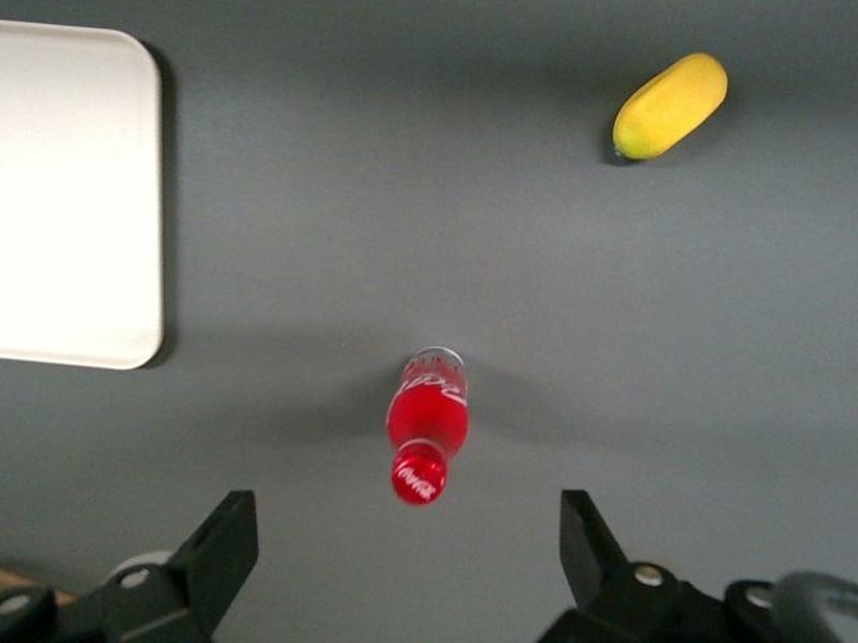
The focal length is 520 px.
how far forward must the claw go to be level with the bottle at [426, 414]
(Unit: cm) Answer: ~14.0 centimeters.
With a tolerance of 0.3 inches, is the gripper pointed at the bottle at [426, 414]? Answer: No.
